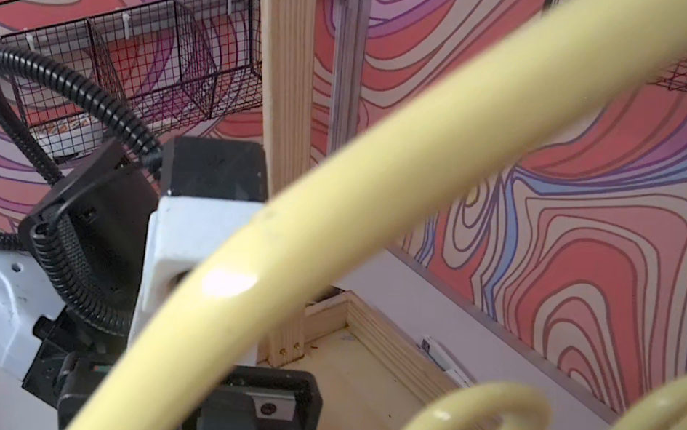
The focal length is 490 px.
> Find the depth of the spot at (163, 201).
0.131m
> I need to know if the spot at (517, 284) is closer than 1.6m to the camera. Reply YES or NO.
YES
